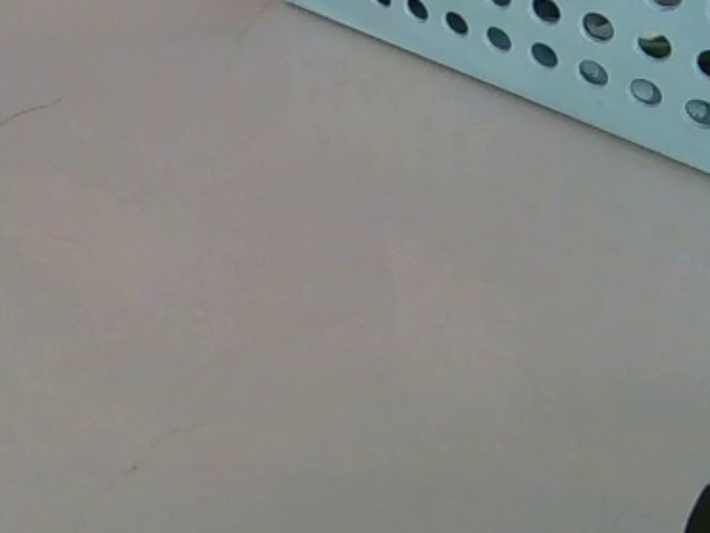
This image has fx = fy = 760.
Input: Is point (562, 514) nearer to the point the photo was taken from than point (497, 179)?
Output: Yep
Input: Is point (508, 416) nearer to the point the photo was taken from than point (191, 133)?
Output: Yep
Input: Is point (285, 518) nearer to the point the photo was taken from than point (555, 118)?
Output: Yep
Input: How far is point (191, 133) located from point (508, 416) in millimeters?
Output: 139 millimetres
Input: Range to point (657, 326) in millimeters?
Output: 185 millimetres
